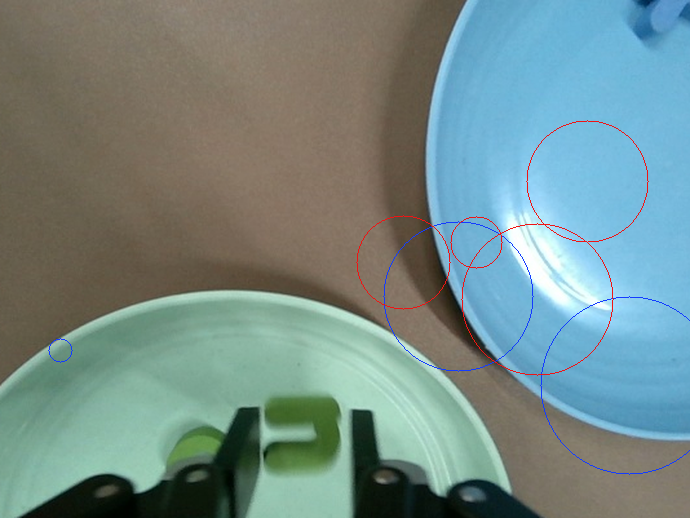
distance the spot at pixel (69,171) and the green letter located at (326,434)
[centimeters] 12.6 centimetres.
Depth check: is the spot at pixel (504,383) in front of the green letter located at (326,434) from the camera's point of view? No.
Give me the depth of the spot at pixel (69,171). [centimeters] 17.2 centimetres.
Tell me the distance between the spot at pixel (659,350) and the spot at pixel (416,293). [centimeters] 9.5 centimetres.
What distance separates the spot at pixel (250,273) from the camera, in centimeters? 18.3 centimetres.
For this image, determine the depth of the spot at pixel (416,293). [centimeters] 19.1 centimetres.
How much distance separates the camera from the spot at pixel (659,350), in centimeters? 19.1 centimetres.
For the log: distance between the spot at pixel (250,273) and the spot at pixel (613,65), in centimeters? 15.2 centimetres.
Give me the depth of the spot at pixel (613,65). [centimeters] 18.3 centimetres.
